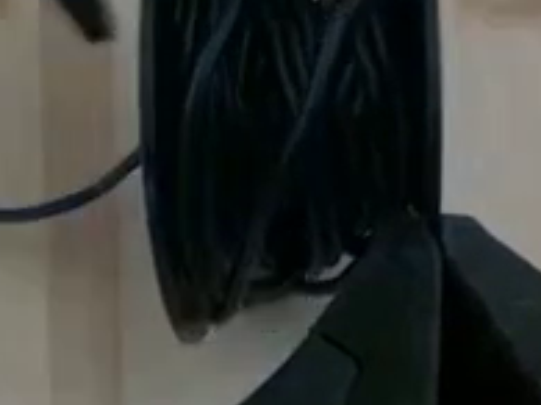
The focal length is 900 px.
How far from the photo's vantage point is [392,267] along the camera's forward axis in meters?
0.088

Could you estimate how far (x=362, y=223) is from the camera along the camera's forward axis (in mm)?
124

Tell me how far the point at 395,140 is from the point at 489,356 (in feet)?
0.163

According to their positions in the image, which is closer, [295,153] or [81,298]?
[295,153]

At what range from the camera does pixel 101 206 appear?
6.28 inches

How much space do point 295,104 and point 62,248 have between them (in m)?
0.055

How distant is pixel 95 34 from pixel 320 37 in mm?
30

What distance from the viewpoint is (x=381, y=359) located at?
70 millimetres

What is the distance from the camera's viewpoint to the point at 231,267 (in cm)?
12.2

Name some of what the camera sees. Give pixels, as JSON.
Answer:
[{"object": "cords", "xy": [289, 95]}]

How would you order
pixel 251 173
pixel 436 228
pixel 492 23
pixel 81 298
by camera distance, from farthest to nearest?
1. pixel 492 23
2. pixel 81 298
3. pixel 251 173
4. pixel 436 228

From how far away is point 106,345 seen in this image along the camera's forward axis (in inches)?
5.91

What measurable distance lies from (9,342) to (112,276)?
0.019 meters

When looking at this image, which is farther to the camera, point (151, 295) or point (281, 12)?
point (151, 295)

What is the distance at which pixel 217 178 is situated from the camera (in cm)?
11.9

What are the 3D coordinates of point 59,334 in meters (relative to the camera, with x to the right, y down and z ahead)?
(-0.033, 0.021, 0.150)

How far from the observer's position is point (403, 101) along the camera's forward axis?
122 millimetres

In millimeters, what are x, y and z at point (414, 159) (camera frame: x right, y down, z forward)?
(20, -6, 121)
